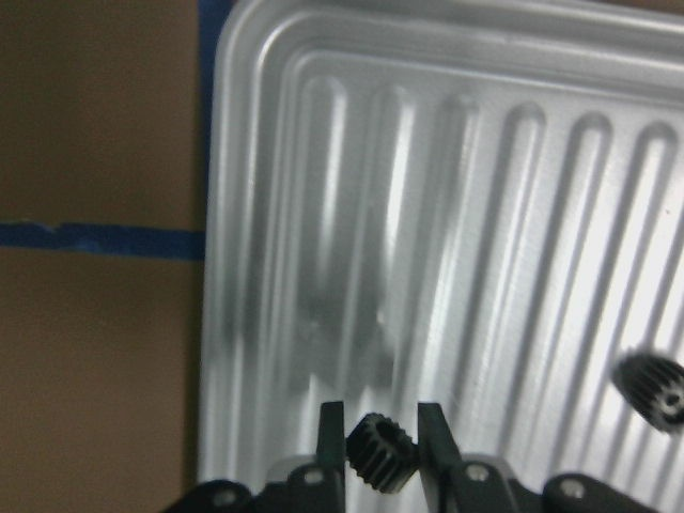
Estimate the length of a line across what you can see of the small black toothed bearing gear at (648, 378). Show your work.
True size ≈ 2.2 cm
Opposite edges: (648, 354), (648, 421)
Size in the image = 421 − 354 = 67 px
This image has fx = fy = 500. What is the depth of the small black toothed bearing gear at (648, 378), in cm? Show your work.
Depth = focal length × true size ÷ size in the image = 500 × 2.2 ÷ 67 = 16.4 cm
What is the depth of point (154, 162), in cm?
15.4
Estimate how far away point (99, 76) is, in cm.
14.7
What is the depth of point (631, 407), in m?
0.173
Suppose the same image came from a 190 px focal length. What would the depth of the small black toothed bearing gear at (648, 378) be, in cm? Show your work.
Depth = focal length × true size ÷ size in the image = 190 × 2.2 ÷ 67 = 6.2 cm
